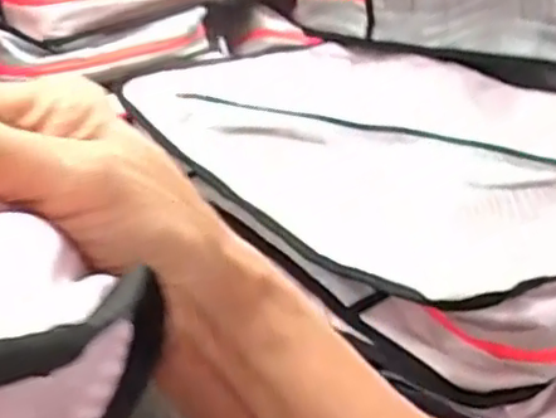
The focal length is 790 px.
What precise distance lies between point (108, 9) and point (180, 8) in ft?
0.359

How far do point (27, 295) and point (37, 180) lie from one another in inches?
1.73

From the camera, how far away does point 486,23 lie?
0.828 metres

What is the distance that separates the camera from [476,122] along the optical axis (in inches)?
31.98

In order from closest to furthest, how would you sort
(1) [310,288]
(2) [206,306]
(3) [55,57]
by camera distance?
(2) [206,306] → (1) [310,288] → (3) [55,57]

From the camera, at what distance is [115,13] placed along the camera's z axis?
112.1 cm

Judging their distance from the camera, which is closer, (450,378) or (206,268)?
(206,268)

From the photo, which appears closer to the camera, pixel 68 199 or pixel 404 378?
pixel 68 199

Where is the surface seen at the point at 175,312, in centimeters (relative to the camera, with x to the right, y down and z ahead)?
(-3.3, 3.4, 26.1)

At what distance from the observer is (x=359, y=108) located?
0.860m

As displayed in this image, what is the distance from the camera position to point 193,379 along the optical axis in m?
0.273

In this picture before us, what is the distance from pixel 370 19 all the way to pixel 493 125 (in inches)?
8.72

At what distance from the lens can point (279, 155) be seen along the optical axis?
790 millimetres

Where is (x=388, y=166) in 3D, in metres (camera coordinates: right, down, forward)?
(0.110, -0.042, 0.781)

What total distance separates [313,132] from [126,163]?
555 millimetres

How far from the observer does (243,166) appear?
2.589 ft

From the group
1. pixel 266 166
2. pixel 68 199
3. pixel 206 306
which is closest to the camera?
pixel 68 199

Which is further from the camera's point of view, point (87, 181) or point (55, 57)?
point (55, 57)

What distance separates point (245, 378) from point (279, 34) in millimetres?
1098

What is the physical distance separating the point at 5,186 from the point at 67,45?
912 mm

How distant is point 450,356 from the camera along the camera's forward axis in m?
0.547

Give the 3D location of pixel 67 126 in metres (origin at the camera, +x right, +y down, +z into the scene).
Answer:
(-0.066, -0.026, 0.252)

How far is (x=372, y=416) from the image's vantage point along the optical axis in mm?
268
